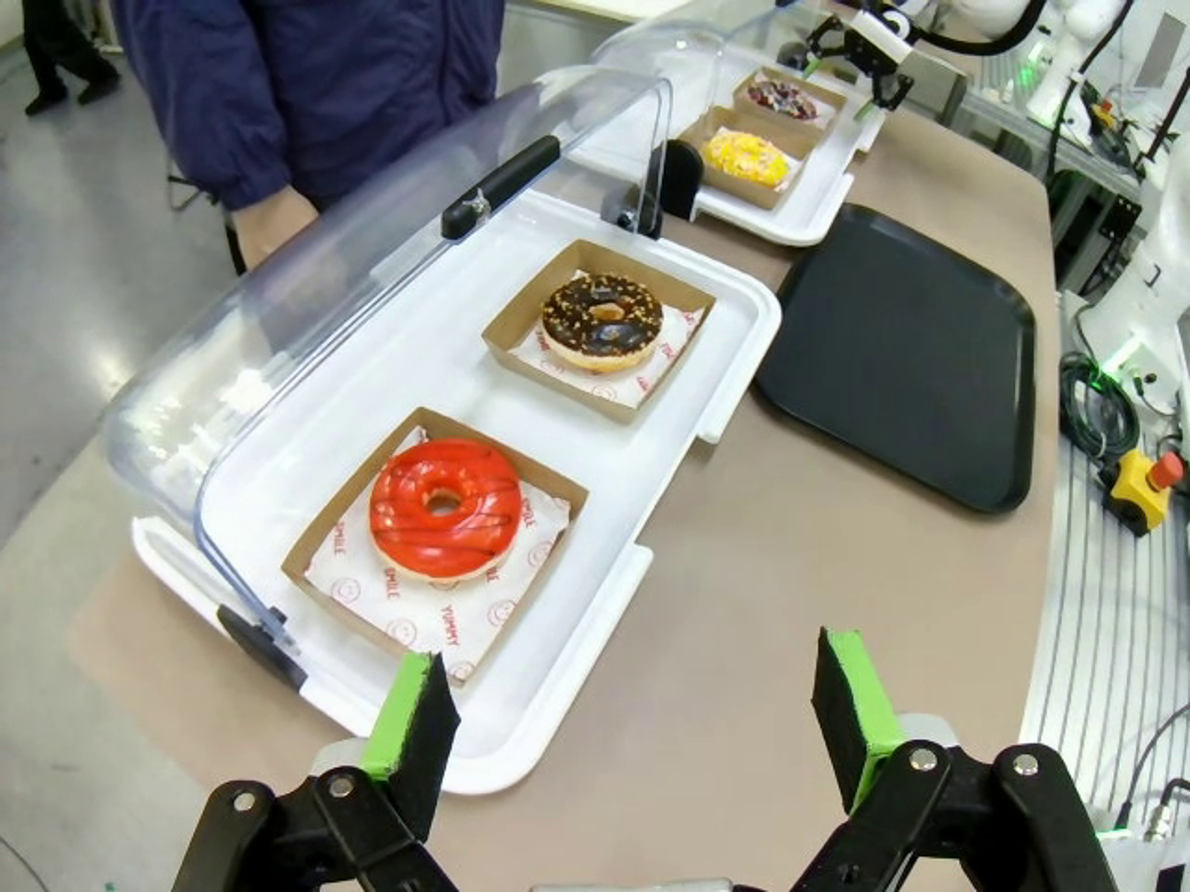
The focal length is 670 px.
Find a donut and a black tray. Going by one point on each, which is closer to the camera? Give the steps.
Donut: pixel (443, 510), depth ≈ 39.9 cm
Black tray: pixel (902, 348), depth ≈ 56.8 cm
Compare the depths: 39.9 < 56.8
Closer to the camera: donut
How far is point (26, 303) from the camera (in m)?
1.686
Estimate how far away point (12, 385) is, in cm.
150.2
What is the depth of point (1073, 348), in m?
0.812
